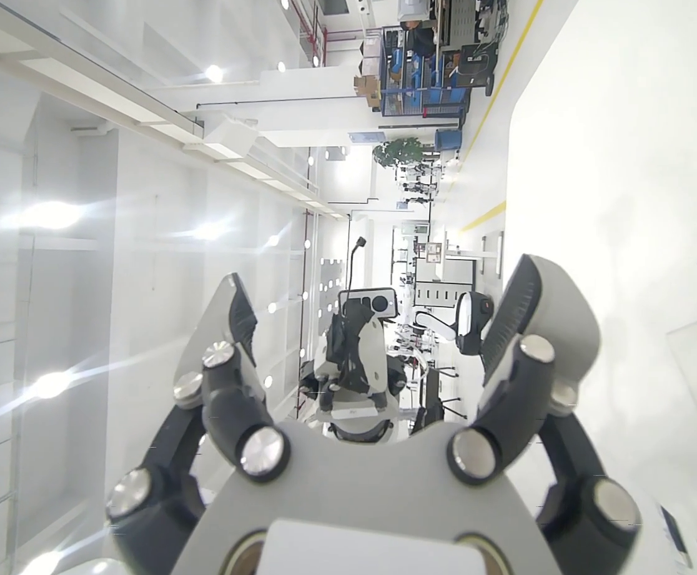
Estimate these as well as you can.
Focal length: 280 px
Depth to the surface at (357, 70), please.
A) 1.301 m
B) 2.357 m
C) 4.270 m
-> C) 4.270 m
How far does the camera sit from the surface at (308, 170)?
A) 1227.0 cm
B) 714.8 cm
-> B) 714.8 cm
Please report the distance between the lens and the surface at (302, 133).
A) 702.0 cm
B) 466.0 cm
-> B) 466.0 cm
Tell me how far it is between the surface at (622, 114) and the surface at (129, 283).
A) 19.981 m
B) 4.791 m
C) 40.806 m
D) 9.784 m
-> B) 4.791 m
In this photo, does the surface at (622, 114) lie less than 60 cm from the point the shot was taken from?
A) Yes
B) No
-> A) Yes
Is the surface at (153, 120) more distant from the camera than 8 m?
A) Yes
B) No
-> B) No
